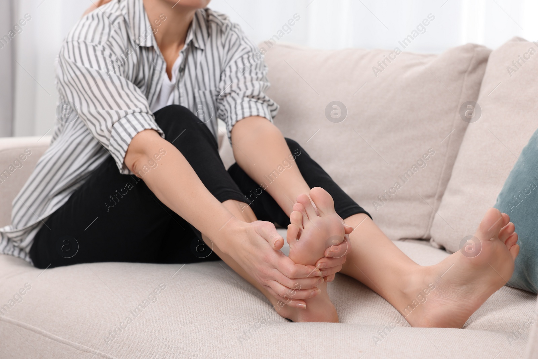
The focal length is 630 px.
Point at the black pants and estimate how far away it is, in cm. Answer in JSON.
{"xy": [146, 218], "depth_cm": 134.4}
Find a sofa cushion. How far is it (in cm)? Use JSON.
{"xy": [378, 122], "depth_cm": 160.8}
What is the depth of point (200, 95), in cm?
161.4
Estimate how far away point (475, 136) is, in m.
1.478
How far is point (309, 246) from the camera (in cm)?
107.8
